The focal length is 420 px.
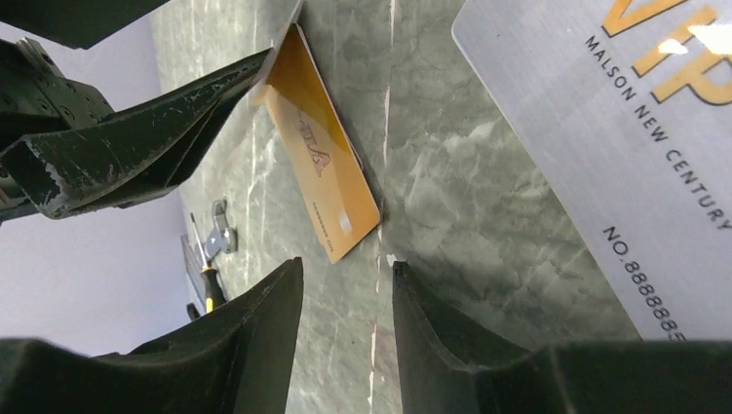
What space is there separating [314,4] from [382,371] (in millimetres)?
155

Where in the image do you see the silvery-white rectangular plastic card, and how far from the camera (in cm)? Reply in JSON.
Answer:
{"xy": [624, 149], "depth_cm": 7.5}

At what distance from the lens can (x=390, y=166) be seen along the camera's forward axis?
146 millimetres

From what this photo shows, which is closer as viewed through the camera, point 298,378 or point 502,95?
point 502,95

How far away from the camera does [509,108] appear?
0.310 feet

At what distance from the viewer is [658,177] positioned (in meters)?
0.072

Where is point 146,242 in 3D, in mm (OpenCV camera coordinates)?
(-344, 55, 656)

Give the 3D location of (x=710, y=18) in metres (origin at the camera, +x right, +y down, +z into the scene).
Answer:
(0.050, -0.027, 0.062)

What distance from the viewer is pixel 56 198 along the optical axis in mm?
113

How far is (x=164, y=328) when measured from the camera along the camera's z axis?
72.9 centimetres

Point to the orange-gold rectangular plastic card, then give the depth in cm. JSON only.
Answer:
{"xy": [325, 173], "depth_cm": 18.1}

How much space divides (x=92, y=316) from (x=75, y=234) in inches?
5.68

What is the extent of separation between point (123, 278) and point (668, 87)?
2.432 feet

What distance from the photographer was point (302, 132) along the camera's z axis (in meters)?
0.192

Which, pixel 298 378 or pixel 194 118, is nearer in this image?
pixel 194 118

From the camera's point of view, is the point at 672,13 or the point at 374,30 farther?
the point at 374,30

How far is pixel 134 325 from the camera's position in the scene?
2.287ft

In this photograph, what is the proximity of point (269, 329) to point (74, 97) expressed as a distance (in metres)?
0.146

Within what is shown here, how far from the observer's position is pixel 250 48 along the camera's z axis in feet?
0.785
